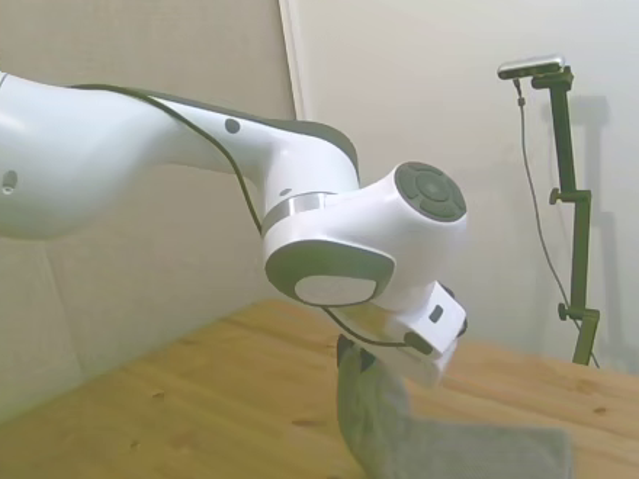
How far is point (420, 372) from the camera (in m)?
0.629
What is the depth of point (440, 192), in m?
0.483
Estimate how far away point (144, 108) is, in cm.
44.6
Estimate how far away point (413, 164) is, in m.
0.495
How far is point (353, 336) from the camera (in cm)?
65.6
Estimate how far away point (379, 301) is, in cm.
55.0
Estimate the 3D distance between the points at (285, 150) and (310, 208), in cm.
7.7
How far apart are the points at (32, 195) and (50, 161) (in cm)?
2.4
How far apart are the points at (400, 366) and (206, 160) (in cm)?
31.1
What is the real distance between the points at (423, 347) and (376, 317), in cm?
5.7
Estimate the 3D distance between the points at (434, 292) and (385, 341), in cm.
8.4
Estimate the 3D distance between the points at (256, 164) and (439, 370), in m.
0.284
